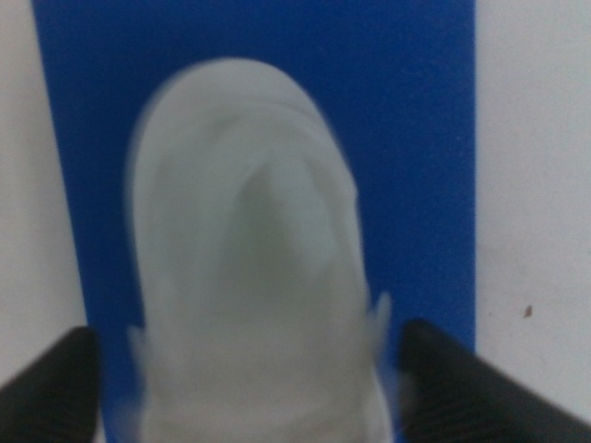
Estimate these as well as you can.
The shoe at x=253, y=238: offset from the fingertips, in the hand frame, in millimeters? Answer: right: 1 mm, up: 17 mm, forward: 27 mm
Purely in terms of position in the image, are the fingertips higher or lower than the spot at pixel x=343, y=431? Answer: higher
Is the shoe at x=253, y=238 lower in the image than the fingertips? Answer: no
